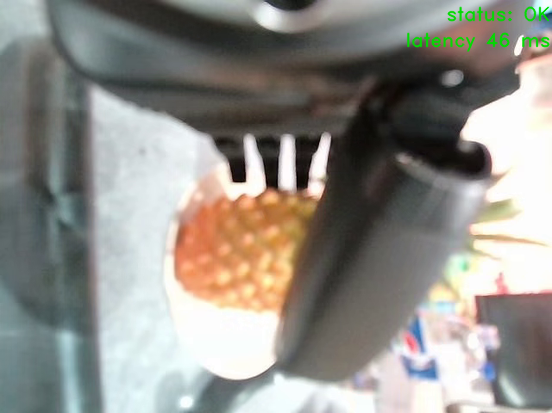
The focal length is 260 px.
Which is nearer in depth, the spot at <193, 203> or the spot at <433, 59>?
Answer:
It's the spot at <433, 59>.
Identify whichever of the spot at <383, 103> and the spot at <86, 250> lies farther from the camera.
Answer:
The spot at <86, 250>, it's more distant.
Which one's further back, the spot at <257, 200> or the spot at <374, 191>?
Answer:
The spot at <257, 200> is further.
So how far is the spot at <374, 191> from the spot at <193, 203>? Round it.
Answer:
Just about 18 cm.
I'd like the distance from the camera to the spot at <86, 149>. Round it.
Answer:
The camera is 17 cm from the spot at <86, 149>.
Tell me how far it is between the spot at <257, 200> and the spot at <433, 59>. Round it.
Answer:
Straight line: 13 cm.
